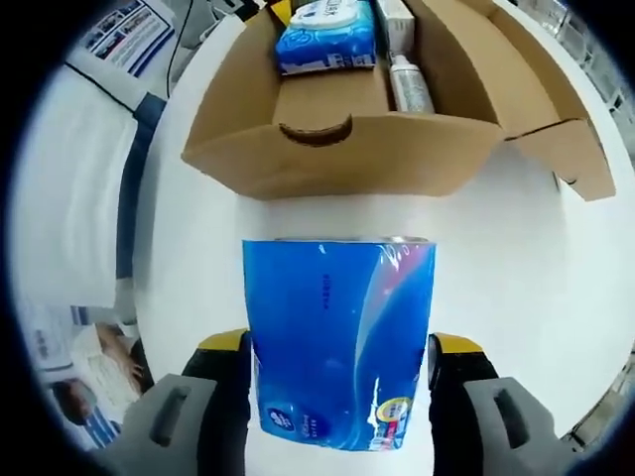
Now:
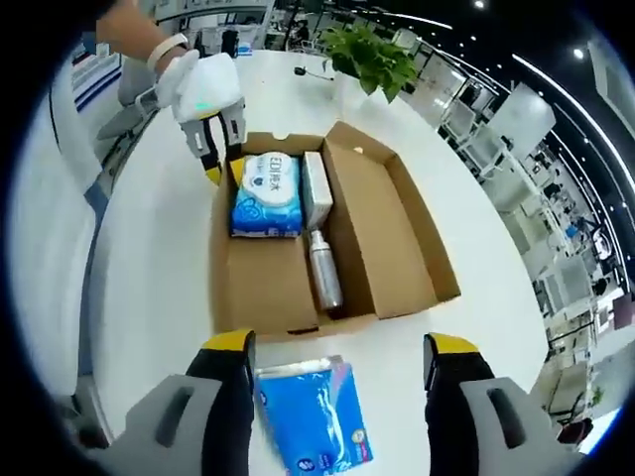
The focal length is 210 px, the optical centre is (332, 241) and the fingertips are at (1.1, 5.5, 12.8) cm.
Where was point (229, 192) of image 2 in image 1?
[275, 35]
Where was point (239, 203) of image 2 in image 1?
[284, 36]
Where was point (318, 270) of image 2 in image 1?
[399, 90]
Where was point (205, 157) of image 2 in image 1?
[240, 10]
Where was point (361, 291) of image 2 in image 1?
[470, 102]
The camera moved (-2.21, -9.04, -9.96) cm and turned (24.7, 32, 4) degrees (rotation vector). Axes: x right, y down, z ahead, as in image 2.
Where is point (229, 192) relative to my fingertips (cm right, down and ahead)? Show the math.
In image 1: (275, 35)
Lens distortion: large, but it has little effect on this depth
Without the rotation = (275, 35) rotated by (-24.7, -32, -4) degrees = (140, 137)
Shift in x = 140 - 229 = -89 px
Pixels from centre = 140 - 332 = -192 px
Depth = (focal length × move right - pixels from centre × move ahead) / shift = (210 × (-2.21) - (-192) × (-9.96)) / (-89) = (-464.1 - 1912.32) / (-89) = -2376.42 / (-89) = 26.7 cm
Right of the camera ≈ -14.7 cm
Down from the camera ≈ -6.9 cm
Offset = (right, down, depth) - fingertips = (-14.7, -6.9, 26.7) - (1.1, 5.5, 12.8) = (-15.8, -12.4, 13.9) cm
Between the fingers? no
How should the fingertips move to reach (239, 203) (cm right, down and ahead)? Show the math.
In image 1: (284, 36)
Lens distortion: large, but it has little effect on this depth
Without the rotation = (284, 36) rotated by (-24.7, -32, -4) degrees = (151, 140)
Shift in x = 151 - 239 = -88 px
Pixels from centre = 151 - 332 = -181 px
Depth = (focal length × move right - pixels from centre × move ahead) / shift = (210 × (-2.21) - (-181) × (-9.96)) / (-88) = (-464.1 - 1802.76) / (-88) = -2266.86 / (-88) = 25.8 cm
Right of the camera ≈ -12.4 cm
Down from the camera ≈ -5.1 cm
Offset = (right, down, depth) - fingertips = (-12.4, -5.1, 25.8) - (1.1, 5.5, 12.8) = (-13.5, -10.6, 13.0) cm
Between the fingers? no
